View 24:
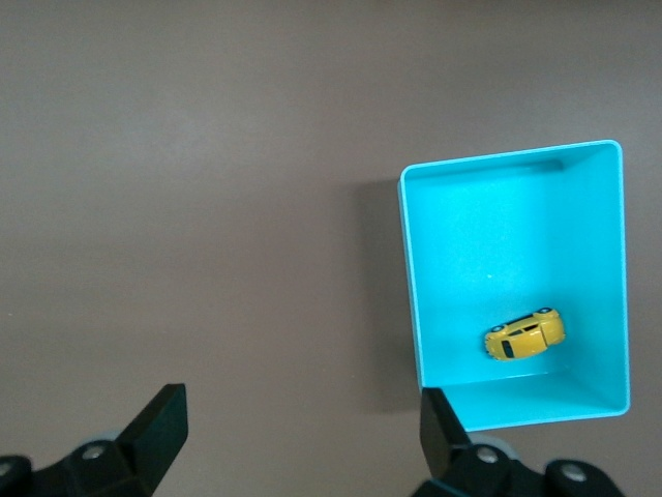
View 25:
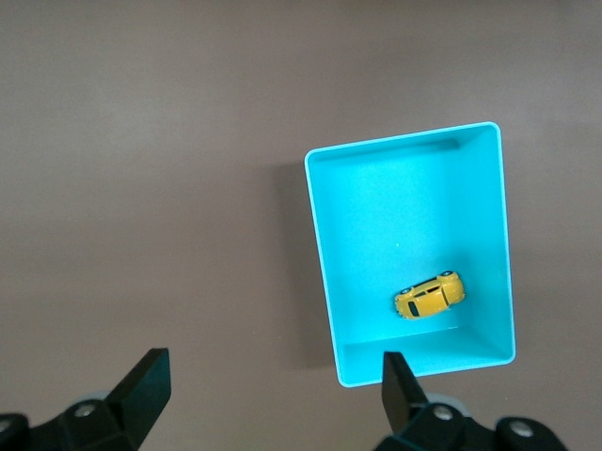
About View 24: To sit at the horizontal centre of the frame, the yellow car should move left.
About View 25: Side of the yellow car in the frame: right.
